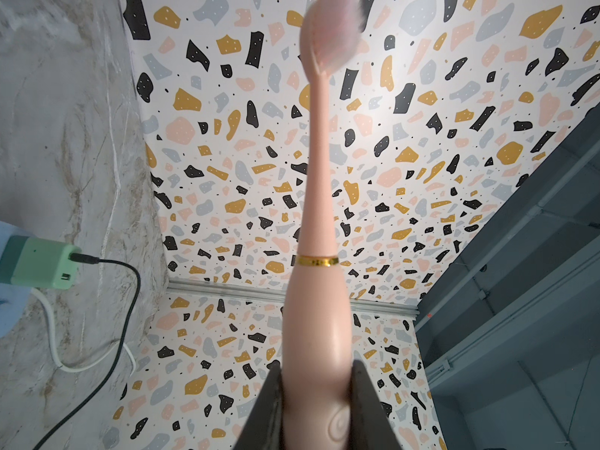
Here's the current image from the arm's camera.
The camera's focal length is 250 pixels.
(1) Estimate the distance between the camera and point 404,55. (Unit: centimetres)
Solution: 47.6 cm
(2) How far into the scene is point 461,108, counting from the camera in centimetres?
Solution: 54.0 cm
(3) Could you estimate how far point 56,39 is from the camera in centimetres?
Solution: 29.8 cm
